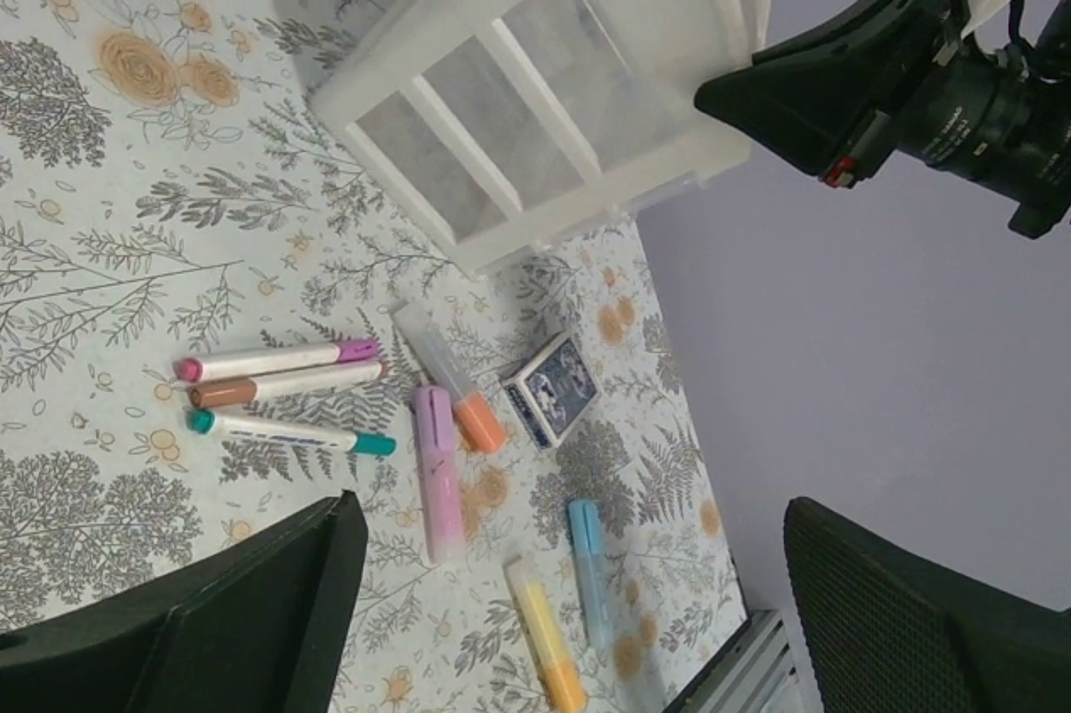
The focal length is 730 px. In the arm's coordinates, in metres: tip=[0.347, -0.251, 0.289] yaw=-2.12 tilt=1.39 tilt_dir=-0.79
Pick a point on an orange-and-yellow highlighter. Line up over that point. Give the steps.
Orange-and-yellow highlighter: pixel (553, 658)
Going straight down, the gripper lands at: (61, 609)
Gap right in the image ≈ 0.310 m
Gap up in the image ≈ -0.003 m
Image right, in the arm's axes = (cos(yaw), sin(yaw)) = (cos(-2.12), sin(-2.12)) = (-0.522, -0.853)
Image up, in the arm's axes = (-sin(yaw), cos(yaw)) = (0.853, -0.522)
Move = gap right × image right + gap up × image up = 0.310 × (-0.522, -0.853) + (-0.003) × (0.853, -0.522) = (-0.164, -0.263) m
New position = tip + move = (0.347, -0.251) + (-0.164, -0.263) = (0.183, -0.514) m
Length of the move = √((-0.164)² + (-0.263)²) = 0.310 m
Lined up already (within 0.02 m)? 0.310 ≥ 0.02, so no
